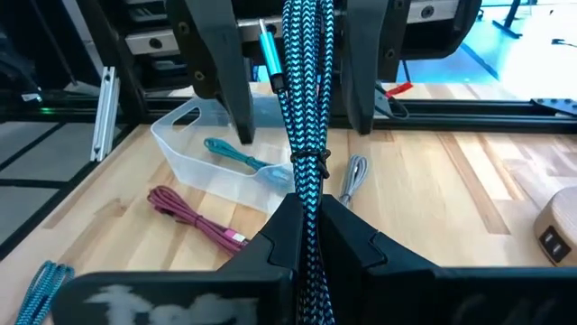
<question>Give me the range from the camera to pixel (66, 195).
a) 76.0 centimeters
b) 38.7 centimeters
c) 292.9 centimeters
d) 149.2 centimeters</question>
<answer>b)</answer>
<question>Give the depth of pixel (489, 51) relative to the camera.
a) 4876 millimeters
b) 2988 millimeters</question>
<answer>b)</answer>
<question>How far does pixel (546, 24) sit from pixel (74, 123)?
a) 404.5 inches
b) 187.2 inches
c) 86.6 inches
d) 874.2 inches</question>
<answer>b)</answer>
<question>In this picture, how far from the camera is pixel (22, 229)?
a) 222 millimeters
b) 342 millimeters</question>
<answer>b)</answer>
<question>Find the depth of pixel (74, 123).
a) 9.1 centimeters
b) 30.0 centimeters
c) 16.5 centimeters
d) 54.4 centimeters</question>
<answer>d)</answer>
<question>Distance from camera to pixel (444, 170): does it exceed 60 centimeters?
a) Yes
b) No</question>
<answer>b)</answer>
